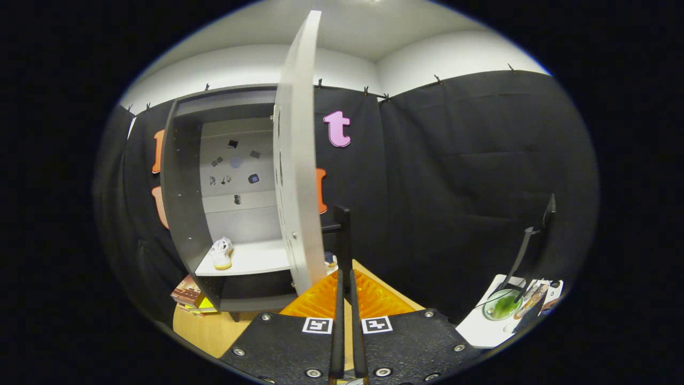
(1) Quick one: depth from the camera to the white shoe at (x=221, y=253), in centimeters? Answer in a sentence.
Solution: Seen from the camera, the white shoe at (x=221, y=253) lies at a depth of 45.6 centimetres.
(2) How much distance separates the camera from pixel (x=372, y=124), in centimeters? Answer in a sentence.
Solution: In this image, the depth of pixel (x=372, y=124) is roughly 113.0 centimetres.
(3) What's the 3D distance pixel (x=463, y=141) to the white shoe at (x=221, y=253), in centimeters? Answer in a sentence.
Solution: Taking depth into account, pixel (x=463, y=141) and the white shoe at (x=221, y=253) are 122.3 centimetres apart.
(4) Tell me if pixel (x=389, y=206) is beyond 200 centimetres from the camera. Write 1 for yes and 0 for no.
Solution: 0
